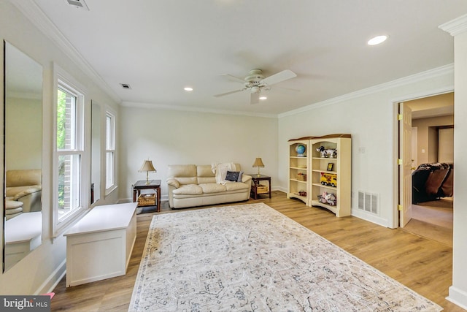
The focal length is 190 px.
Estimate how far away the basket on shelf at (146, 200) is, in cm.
407.4
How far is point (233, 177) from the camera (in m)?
5.082
